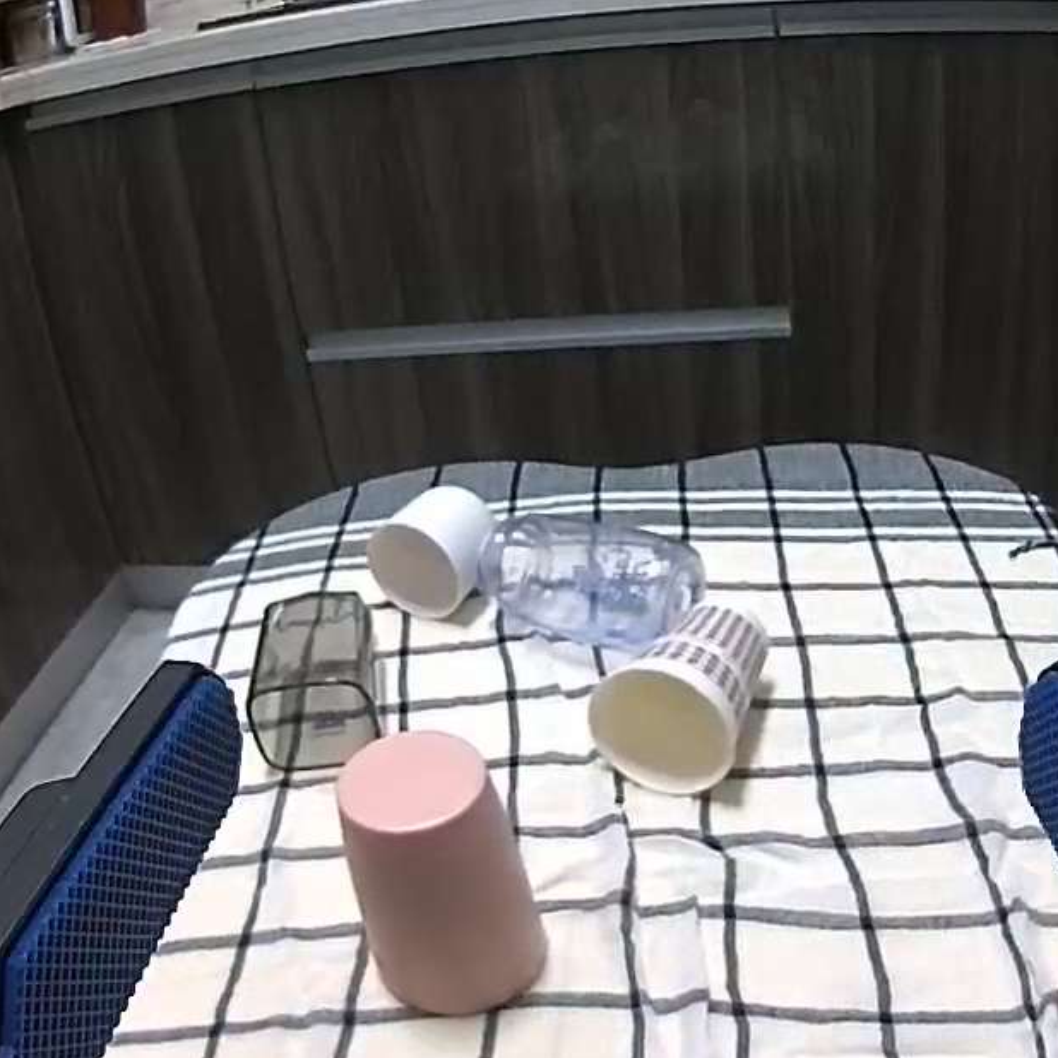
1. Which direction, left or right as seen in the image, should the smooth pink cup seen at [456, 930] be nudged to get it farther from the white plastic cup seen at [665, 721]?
Left
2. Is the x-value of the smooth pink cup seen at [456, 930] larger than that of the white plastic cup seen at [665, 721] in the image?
No
